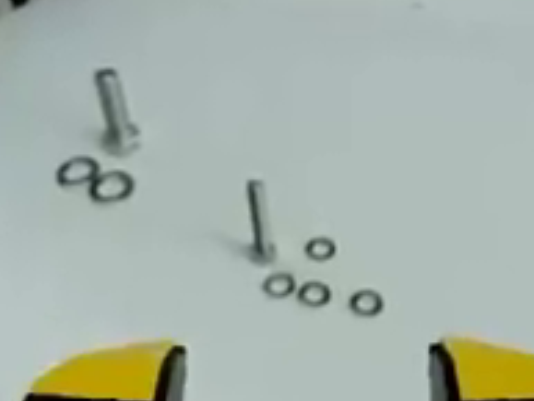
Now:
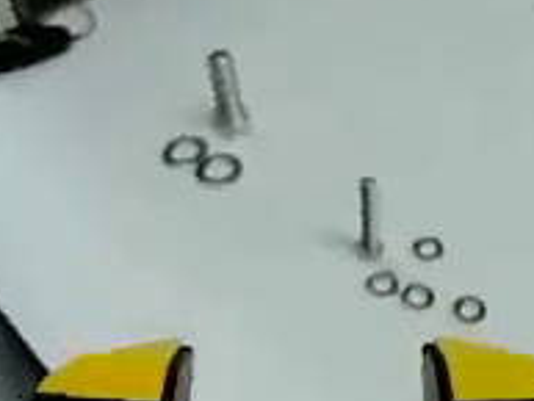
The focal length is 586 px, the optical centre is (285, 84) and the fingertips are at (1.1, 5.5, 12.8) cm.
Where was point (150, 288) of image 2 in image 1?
[55, 306]
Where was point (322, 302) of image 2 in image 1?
[223, 306]
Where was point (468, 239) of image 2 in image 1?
[362, 233]
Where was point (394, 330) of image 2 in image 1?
[297, 328]
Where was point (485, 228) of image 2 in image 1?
[376, 224]
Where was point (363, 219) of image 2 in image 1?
[254, 224]
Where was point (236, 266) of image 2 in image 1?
[135, 278]
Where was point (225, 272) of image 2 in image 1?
[125, 284]
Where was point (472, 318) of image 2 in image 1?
[369, 311]
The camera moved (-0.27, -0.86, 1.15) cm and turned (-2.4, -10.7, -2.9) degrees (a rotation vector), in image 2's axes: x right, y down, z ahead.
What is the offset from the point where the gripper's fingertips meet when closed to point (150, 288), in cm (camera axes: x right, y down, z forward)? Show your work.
In image 1: (55, 306)
Lens distortion: too large to triangulate
Depth by eye ≈ 33.8 cm
Right of the camera ≈ -8.3 cm
Down from the camera ≈ 12.6 cm
Offset = (right, down, depth) − fingertips = (-8.3, 12.6, 33.8) − (1.1, 5.5, 12.8) = (-9.4, 7.1, 21.0) cm
Between the fingers? no
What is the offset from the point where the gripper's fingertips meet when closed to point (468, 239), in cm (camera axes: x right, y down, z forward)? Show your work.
In image 1: (362, 233)
Lens distortion: too large to triangulate
Depth by eye ≈ 34.2 cm
Right of the camera ≈ 11.4 cm
Down from the camera ≈ 9.6 cm
Offset = (right, down, depth) − fingertips = (11.4, 9.6, 34.2) − (1.1, 5.5, 12.8) = (10.3, 4.1, 21.4) cm
Between the fingers? no
